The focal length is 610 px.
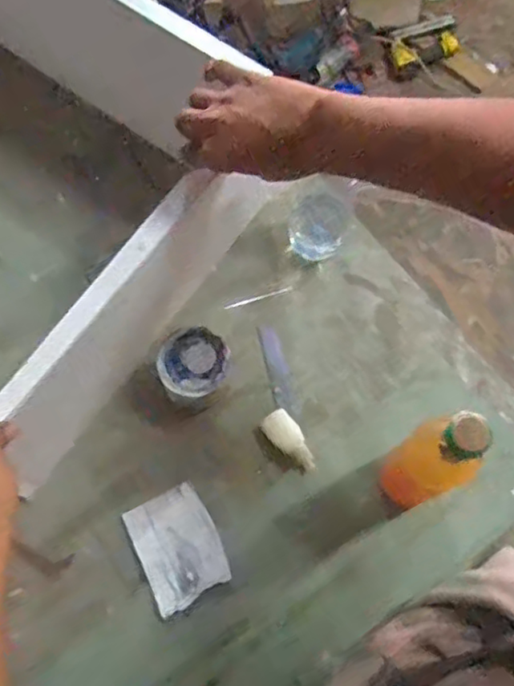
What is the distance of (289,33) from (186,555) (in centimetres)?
161.3

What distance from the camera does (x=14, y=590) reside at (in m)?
0.588

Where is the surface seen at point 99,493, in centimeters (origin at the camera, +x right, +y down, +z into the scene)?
(-15.9, 15.2, 61.6)

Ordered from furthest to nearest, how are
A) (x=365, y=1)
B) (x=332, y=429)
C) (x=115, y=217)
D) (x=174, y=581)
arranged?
(x=365, y=1) → (x=115, y=217) → (x=332, y=429) → (x=174, y=581)

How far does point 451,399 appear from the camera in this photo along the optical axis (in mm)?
652

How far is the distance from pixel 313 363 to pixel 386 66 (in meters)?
1.452

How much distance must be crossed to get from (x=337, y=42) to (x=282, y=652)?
66.11 inches

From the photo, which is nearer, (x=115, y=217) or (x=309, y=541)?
(x=309, y=541)

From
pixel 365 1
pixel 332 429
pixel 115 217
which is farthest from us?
pixel 365 1

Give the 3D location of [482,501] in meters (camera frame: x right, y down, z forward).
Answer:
(0.230, 0.162, 0.609)

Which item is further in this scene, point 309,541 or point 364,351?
point 364,351

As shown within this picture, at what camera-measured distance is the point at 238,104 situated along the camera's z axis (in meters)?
0.477

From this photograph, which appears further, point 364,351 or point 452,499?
point 364,351

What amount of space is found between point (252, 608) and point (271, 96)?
1.467 feet

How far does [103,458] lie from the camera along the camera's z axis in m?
0.625

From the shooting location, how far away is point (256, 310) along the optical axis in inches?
27.06

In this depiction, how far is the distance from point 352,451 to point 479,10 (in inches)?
71.63

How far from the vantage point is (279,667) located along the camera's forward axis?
547 millimetres

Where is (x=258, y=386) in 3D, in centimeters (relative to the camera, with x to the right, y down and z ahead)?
(0.2, 4.7, 65.3)

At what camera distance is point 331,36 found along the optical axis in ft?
5.775

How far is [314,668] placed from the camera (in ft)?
1.788

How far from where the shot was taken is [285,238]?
2.333ft

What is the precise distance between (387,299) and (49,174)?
42.5cm
